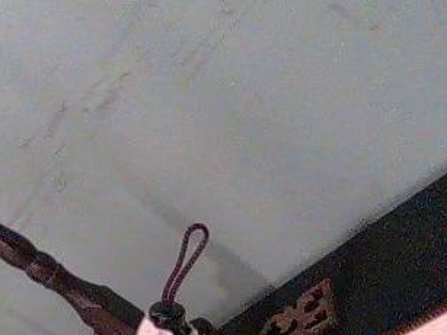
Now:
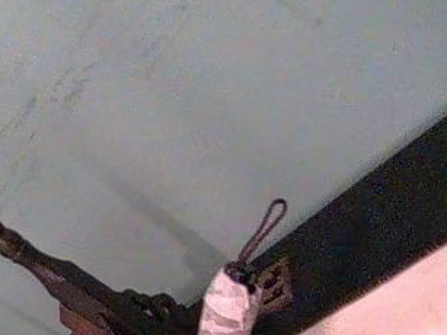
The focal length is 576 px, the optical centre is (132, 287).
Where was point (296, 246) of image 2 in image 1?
[339, 267]
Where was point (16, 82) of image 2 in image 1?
[45, 90]
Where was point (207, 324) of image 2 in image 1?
moved
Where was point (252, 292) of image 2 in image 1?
moved
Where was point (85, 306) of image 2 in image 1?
out of view
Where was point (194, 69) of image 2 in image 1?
[236, 77]
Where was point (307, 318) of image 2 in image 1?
out of view
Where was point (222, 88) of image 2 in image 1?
[265, 98]
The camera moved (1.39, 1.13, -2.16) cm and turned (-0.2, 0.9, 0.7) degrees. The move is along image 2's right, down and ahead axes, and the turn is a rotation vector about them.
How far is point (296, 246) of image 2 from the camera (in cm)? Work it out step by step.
Match in image 1: (339, 267)
Lens distortion: small
Without the rotation = (339, 267) rotated by (0.2, -0.9, -0.7) degrees = (329, 263)
Parallax in x = 329 - 296 = 33 px
Pixels from centre = 329 - 132 = 197 px
Depth = (focal length · move right - pixels from centre · move ahead) / parallax = (576 · 1.39 - 197 · (-2.16)) / 33 = (800.64 - (-425.52)) / 33 = 1226.16 / 33 = 37.2 cm
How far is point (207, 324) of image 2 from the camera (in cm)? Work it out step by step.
Match in image 1: it moved, so can't triangulate
Depth by eye ≈ 16.0 cm
